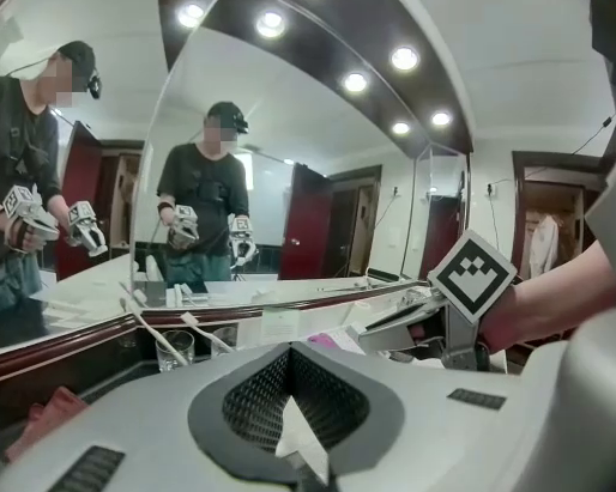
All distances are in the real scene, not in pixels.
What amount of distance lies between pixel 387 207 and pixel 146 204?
2.159 meters

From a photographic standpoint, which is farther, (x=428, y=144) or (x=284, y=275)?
(x=284, y=275)

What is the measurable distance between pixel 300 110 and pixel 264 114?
0.321 metres

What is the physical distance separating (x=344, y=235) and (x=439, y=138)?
4.380ft

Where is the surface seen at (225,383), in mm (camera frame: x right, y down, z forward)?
(-33, 58, 59)

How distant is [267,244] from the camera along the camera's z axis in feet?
8.996

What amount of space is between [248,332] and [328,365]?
16.29 inches

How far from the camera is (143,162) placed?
0.791ft

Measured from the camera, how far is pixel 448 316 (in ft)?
0.494

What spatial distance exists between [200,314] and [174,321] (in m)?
0.060

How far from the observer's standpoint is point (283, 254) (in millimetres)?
1857

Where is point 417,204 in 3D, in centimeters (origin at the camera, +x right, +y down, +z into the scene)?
(94.8, -36.1, 144.6)

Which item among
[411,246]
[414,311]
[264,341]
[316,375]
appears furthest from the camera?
[411,246]

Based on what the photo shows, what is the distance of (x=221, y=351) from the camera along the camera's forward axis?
0.326m

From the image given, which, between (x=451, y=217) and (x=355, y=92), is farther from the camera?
(x=451, y=217)

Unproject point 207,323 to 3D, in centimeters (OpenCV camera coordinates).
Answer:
(-22.4, 17.8, 35.2)

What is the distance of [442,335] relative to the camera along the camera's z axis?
0.156 m

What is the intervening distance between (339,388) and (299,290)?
3.218ft

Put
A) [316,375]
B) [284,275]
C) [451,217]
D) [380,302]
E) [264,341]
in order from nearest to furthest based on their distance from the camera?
[316,375]
[264,341]
[380,302]
[451,217]
[284,275]

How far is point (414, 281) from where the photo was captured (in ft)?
3.600

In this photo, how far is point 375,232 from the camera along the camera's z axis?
1.756 metres

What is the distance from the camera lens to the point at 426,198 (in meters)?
1.389

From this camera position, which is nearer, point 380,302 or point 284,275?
point 380,302
